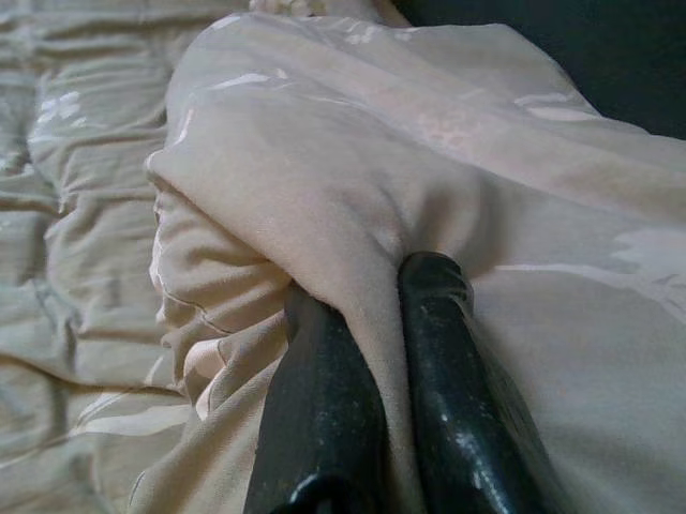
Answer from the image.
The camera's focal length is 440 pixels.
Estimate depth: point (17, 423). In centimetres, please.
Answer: 28.3 centimetres
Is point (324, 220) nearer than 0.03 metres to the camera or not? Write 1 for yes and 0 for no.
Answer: 0
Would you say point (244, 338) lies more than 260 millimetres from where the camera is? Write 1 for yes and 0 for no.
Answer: 0
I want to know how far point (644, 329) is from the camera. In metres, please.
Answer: 0.098 metres
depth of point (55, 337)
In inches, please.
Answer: 12.4 inches
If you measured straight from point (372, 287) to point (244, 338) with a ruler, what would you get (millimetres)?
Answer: 50 millimetres
